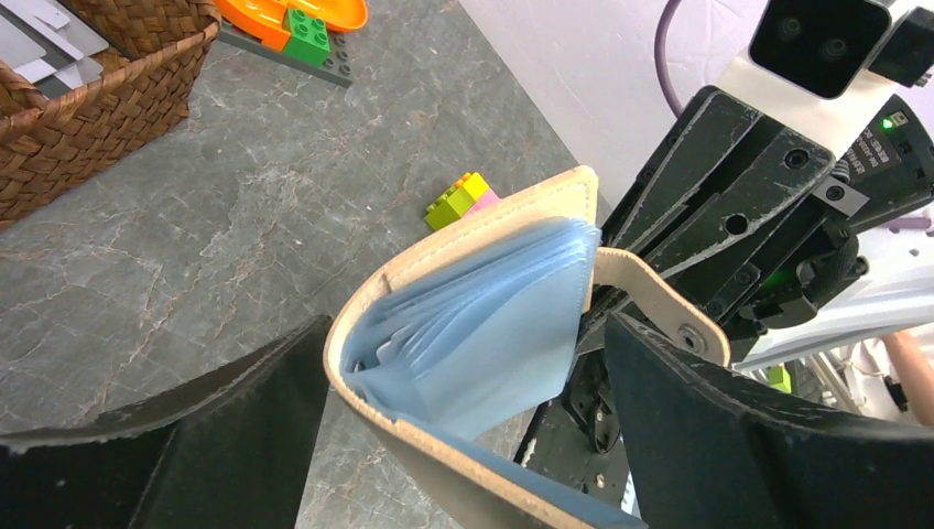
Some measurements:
- If the camera panned right, would the basket near (69,135)'s distance from the centre of the view grow?
= yes
- If a pan meant to centre the basket near (69,135) went the right way but far too far, which edge of the view would the basket near (69,135) drift toward, left or right?
= right
